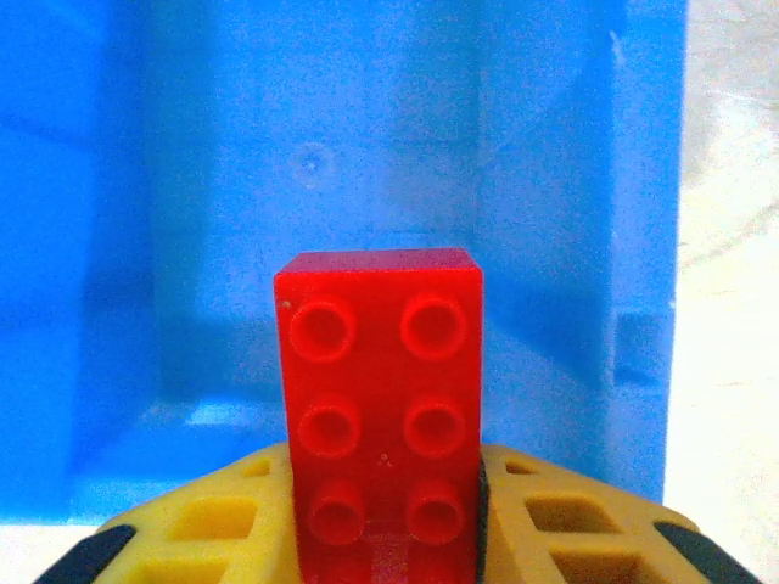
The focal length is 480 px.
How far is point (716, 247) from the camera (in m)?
0.18
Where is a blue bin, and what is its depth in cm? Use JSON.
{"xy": [190, 142], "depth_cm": 18.1}
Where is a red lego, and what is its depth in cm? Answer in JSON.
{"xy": [380, 327], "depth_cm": 7.1}
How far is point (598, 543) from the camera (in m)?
0.06
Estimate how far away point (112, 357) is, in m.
0.16
